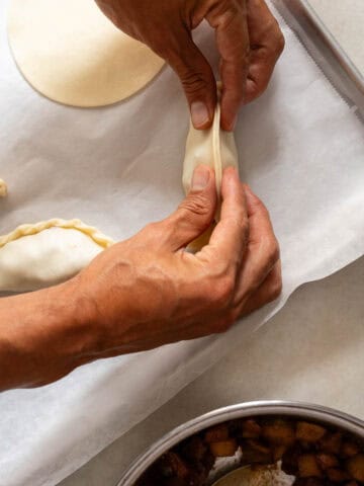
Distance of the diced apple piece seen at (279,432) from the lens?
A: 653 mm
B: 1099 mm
A
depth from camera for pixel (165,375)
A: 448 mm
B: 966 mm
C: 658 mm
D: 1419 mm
C
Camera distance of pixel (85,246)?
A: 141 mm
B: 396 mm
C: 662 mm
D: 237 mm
C
